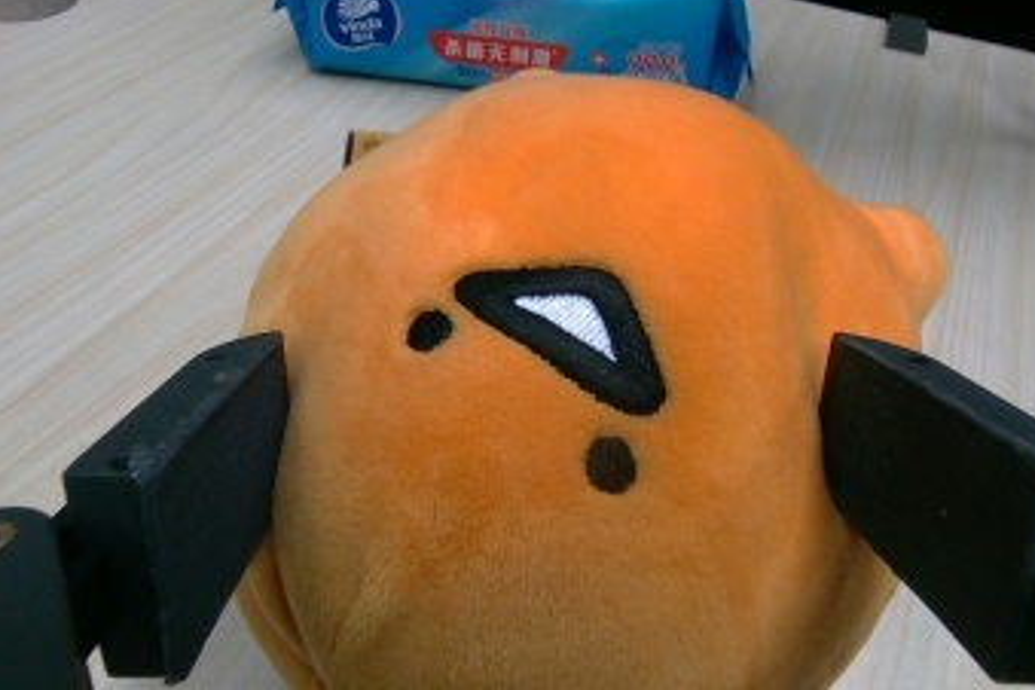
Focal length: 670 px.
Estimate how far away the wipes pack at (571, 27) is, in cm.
29.6
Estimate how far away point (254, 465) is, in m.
0.079
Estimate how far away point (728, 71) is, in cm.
29.0
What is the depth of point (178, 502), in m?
0.064
